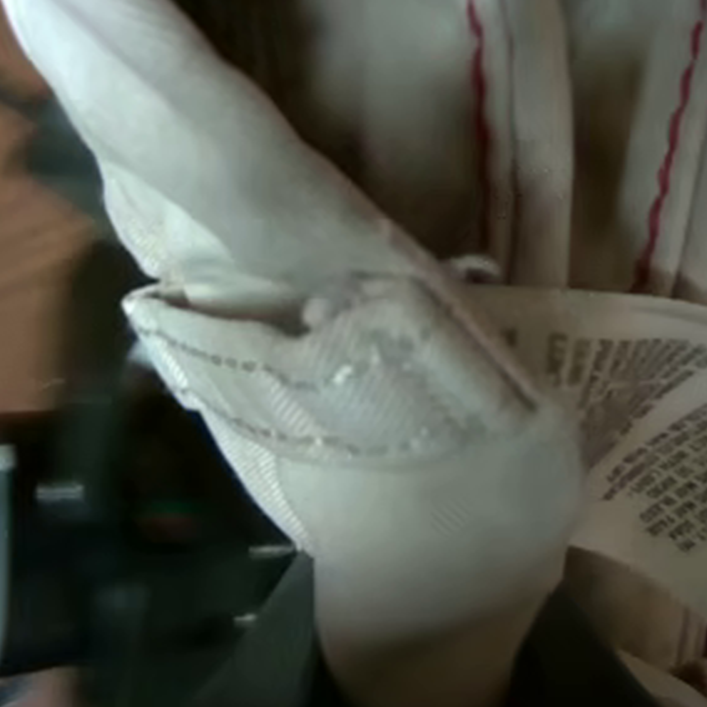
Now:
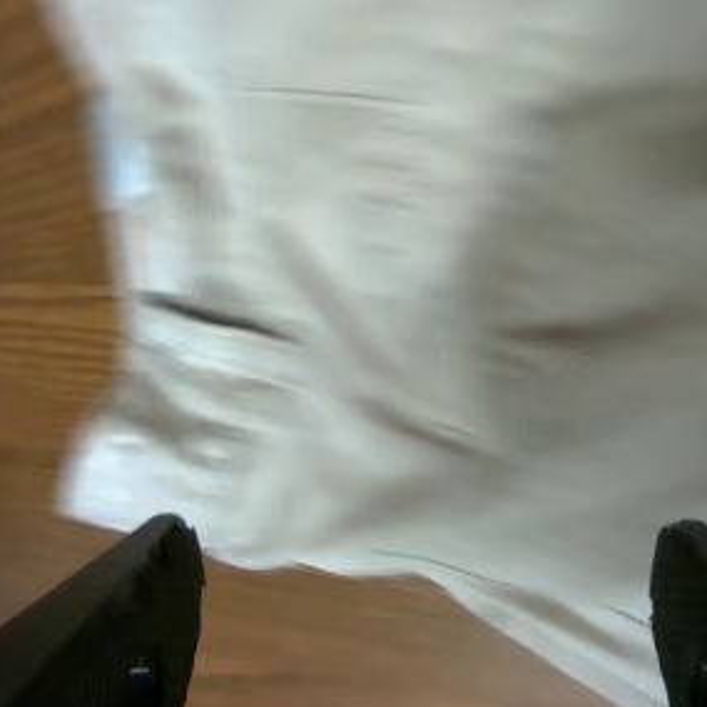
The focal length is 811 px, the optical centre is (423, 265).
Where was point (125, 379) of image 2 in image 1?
hidden
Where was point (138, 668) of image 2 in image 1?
on the gripper
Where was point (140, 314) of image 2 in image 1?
hidden
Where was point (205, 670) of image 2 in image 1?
out of view
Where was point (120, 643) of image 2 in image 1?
on the gripper
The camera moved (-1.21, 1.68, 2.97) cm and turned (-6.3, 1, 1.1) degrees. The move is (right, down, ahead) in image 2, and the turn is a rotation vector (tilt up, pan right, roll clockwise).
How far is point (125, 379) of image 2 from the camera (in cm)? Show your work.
Same point in image 1: hidden, so can't triangulate
Depth ≈ 31.5 cm
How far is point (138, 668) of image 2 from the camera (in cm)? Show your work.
Same point in image 1: it moves with the camera, so can't triangulate
Depth ≈ 7.9 cm
